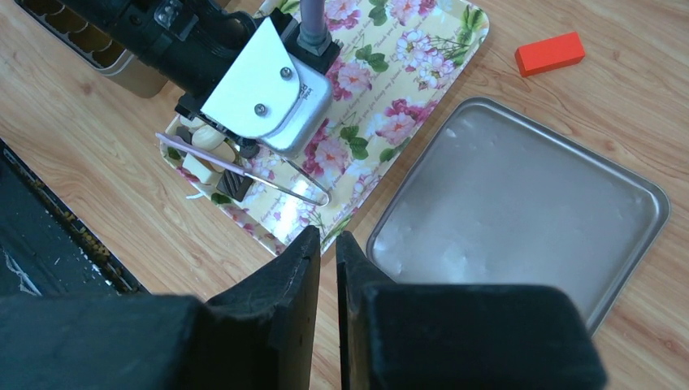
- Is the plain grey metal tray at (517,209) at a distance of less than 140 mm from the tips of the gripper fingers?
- no
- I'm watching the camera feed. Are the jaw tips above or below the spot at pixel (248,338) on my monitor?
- above
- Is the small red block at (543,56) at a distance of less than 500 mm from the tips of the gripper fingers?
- yes
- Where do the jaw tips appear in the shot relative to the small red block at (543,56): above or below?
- below
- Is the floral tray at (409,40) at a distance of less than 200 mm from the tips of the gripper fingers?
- no
